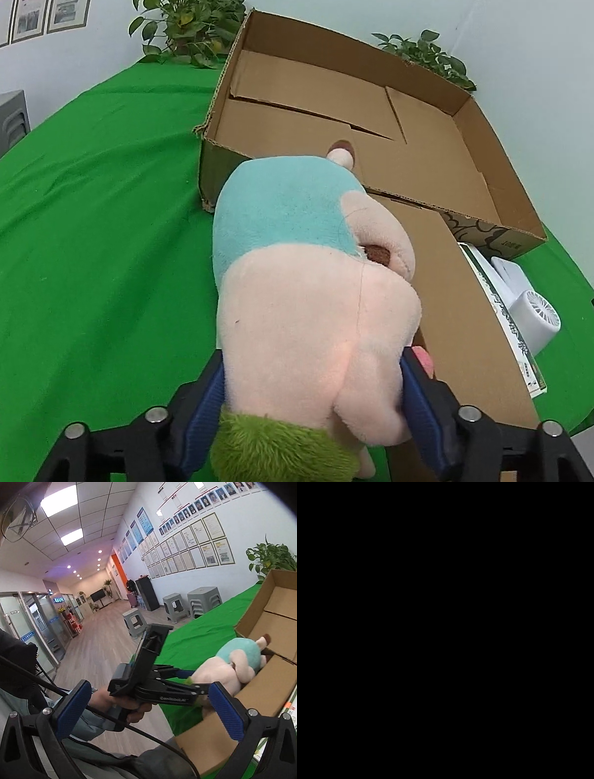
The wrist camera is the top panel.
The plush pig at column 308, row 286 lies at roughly 11.2cm from the camera.
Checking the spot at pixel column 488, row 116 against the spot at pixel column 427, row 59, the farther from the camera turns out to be the spot at pixel column 427, row 59.
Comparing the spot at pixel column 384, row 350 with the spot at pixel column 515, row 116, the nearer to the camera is the spot at pixel column 384, row 350.
